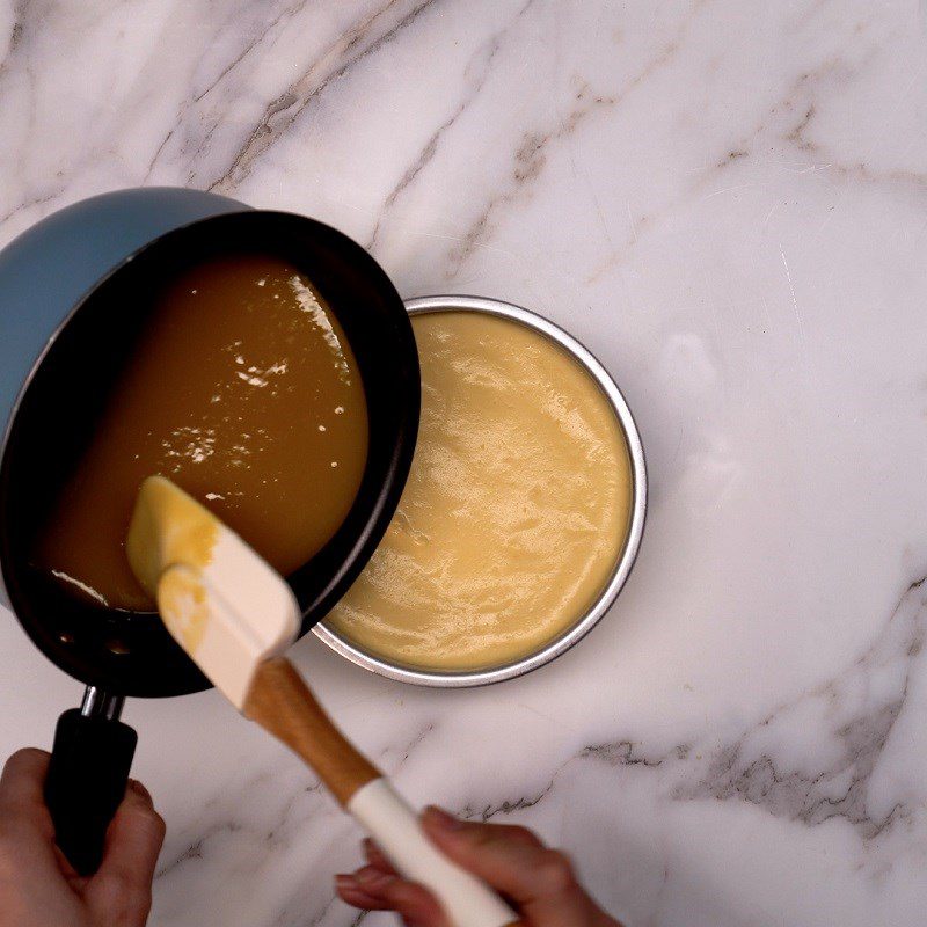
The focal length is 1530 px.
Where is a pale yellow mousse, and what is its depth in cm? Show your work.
Position in the image: (496, 505)
Opposite edges: (444, 669), (545, 338)
Size in the image = √((545 - 444)² + (669 - 338)²) = 346 px
True size ≈ 17.4 cm
Distance = focal length × true size / size in the image = 1530 × 17.4 / 346 = 76.9 cm
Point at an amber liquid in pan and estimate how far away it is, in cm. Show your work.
Position in the image: (223, 425)
Opposite edges: (73, 589), (327, 307)
Size in the image = √((327 - 73)² + (589 - 307)²) = 380 px
True size ≈ 16.4 cm
Distance = focal length × true size / size in the image = 1530 × 16.4 / 380 = 66.0 cm
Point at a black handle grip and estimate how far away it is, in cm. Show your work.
Position in the image: (87, 783)
Opposite edges: (77, 870), (95, 716)
Size in the image = √((95 - 77)² + (870 - 716)²) = 155 px
True size ≈ 6.9 cm
Distance = focal length × true size / size in the image = 1530 × 6.9 / 155 = 68.1 cm
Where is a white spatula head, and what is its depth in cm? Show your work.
Position in the image: (210, 588)
Opposite edges: (143, 483), (258, 662)
Size in the image = √((258 - 143)² + (662 - 483)²) = 213 px
True size ≈ 8.8 cm
Distance = focal length × true size / size in the image = 1530 × 8.8 / 213 = 63.2 cm
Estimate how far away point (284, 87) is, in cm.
83.2
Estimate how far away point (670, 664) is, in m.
0.821
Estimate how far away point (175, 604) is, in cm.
64.2
